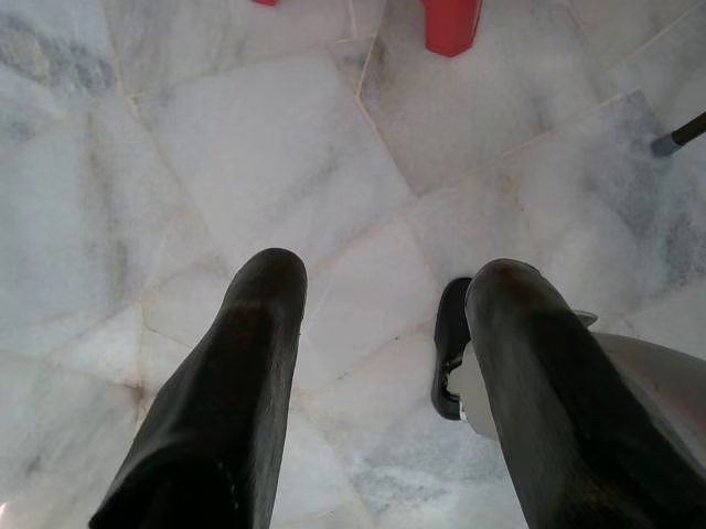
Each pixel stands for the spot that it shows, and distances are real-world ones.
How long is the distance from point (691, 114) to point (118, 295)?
2.834ft

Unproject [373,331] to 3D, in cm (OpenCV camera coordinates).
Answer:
(2.8, 9.8, 64.0)

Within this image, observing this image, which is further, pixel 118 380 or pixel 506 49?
pixel 118 380

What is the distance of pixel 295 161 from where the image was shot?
2.128 ft

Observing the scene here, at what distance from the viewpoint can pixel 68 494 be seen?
694 millimetres

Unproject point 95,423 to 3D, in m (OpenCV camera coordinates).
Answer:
(-0.401, 0.250, 0.688)

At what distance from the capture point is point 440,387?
58.4cm

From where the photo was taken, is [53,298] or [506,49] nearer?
[506,49]

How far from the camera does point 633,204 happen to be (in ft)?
2.010

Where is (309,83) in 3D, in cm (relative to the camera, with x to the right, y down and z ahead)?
(-6.4, -26.0, 64.6)

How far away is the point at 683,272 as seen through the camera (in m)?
0.609

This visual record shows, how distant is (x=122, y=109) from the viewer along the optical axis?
676 mm

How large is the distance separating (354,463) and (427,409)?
0.133m

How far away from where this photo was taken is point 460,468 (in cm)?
62.9

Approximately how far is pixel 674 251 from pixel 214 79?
0.700 meters

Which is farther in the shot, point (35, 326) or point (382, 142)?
point (35, 326)

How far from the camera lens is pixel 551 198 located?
62.0 cm

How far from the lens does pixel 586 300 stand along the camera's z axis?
619 millimetres

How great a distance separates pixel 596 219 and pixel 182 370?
0.663m

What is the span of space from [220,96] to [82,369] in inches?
18.53

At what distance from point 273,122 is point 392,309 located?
321 millimetres
